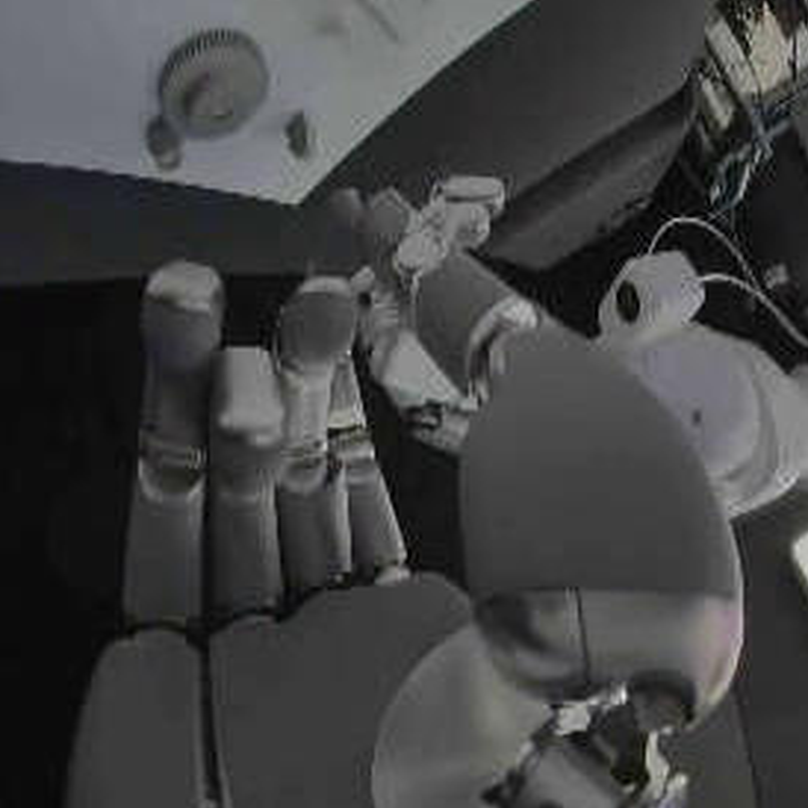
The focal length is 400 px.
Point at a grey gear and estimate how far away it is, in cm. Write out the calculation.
Location: (207, 84)
Endpoints: (213, 30), (213, 140)
Size in the image = 140 - 30 = 110 px
True size ≈ 4.9 cm
Distance = focal length × true size / size in the image = 400 × 4.9 / 110 = 17.8 cm
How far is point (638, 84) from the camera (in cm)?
44.4
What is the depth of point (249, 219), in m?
0.341
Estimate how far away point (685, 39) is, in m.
0.368
